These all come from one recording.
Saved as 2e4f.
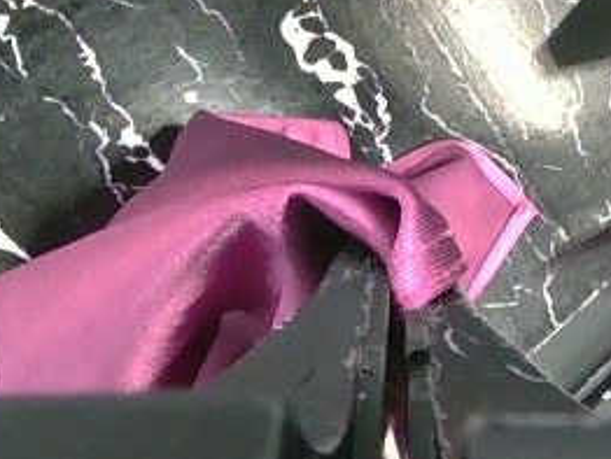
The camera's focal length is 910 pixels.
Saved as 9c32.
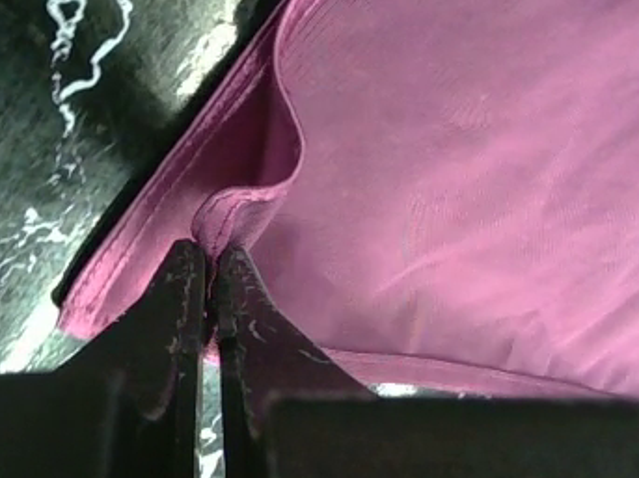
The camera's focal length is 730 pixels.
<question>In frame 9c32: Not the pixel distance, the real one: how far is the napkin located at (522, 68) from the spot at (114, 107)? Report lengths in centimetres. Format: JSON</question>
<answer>{"estimate_cm": 9.1}</answer>
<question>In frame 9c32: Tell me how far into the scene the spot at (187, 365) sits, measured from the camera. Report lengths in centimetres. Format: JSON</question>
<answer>{"estimate_cm": 8.5}</answer>
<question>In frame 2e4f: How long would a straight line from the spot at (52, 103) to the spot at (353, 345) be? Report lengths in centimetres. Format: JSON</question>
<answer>{"estimate_cm": 31.4}</answer>
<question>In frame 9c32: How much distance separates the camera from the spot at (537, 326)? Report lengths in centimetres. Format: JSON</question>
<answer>{"estimate_cm": 26.4}</answer>
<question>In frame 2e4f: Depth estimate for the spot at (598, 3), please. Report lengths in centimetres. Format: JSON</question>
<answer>{"estimate_cm": 28.6}</answer>
